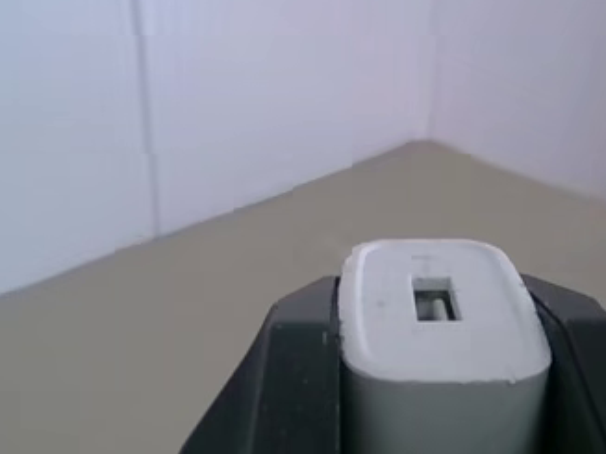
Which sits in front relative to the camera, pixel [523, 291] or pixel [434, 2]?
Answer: pixel [523, 291]
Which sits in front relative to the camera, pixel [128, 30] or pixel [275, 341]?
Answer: pixel [275, 341]
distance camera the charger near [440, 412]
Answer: 0.071 m
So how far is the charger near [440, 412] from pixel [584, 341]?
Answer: 0.017 m
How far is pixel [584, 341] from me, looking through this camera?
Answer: 0.074 m
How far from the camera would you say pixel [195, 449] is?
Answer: 0.066 m
